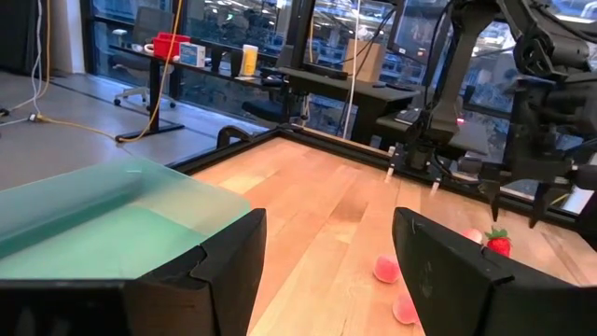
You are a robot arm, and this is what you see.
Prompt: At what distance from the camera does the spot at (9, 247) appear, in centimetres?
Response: About 28.6 cm.

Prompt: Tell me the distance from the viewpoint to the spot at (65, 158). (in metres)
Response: About 2.220 m.

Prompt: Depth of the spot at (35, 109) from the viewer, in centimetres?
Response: About 295.3 cm.

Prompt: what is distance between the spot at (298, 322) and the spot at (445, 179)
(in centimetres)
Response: About 57.4 cm.

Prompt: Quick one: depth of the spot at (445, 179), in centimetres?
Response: About 72.5 cm.

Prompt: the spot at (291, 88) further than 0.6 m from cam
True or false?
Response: True.

